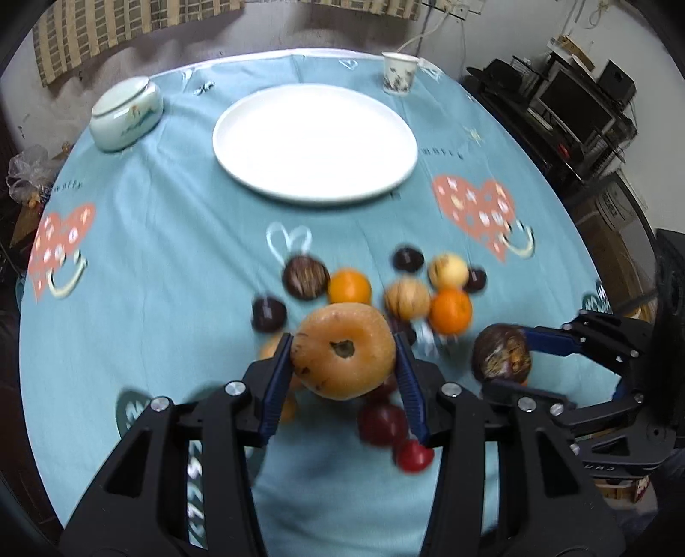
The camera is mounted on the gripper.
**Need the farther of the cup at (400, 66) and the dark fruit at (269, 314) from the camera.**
the cup

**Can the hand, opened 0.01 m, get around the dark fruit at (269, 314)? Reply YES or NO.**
NO

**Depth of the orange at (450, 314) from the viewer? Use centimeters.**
21.0 cm

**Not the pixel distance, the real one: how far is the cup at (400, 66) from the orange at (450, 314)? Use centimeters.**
43.8 cm

